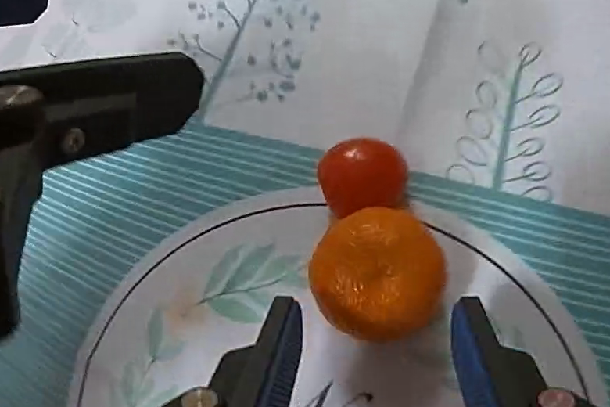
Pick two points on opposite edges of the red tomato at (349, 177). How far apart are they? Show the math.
Physical size ≈ 3.0 cm
Endpoints: (318, 183), (408, 168)
Size in the image = sqrt((408 - 318)^2 + (183 - 168)^2) = 91 px
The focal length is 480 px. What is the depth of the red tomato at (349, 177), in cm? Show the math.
Distance from the camera = focal length * physical size / size in the image = 480 * 3.0 / 91 = 15.8 cm
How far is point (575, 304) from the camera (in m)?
0.15
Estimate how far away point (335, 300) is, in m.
0.13
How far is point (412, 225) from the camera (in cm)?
13.5
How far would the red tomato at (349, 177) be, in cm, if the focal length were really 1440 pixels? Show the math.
Distance from the camera = focal length * physical size / size in the image = 1440 * 3.0 / 91 = 47.5 cm
